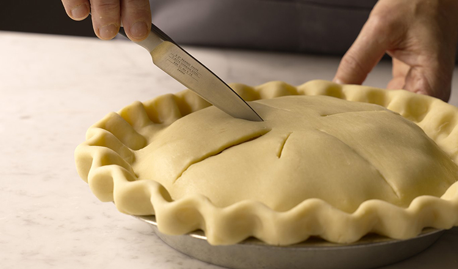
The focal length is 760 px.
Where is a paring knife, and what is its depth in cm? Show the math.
Position in the image: (195, 74)
Opposite edges: (121, 27), (258, 121)
Span in the image = sqrt((258 - 121)**2 + (121 - 27)**2) = 166 px
Real span ~ 10.8 cm
Distance from the camera = focal length * real span / span in the image = 760 * 10.8 / 166 = 49.4 cm
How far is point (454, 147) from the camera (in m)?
0.532
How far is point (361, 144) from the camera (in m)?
0.480
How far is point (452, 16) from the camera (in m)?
0.733
